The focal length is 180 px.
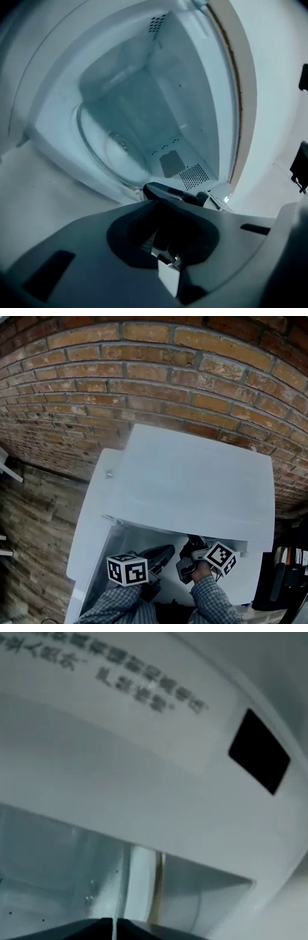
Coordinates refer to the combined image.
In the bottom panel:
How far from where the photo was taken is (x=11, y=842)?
0.219 metres

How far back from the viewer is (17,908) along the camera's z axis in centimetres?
19.7

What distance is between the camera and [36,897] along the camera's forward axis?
237 mm

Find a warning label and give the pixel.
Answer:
[50, 644]

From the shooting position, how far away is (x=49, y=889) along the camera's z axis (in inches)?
10.19

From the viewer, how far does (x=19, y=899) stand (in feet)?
0.699

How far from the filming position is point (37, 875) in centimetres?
24.7

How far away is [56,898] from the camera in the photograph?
0.845 ft

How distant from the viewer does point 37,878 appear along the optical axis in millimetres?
248
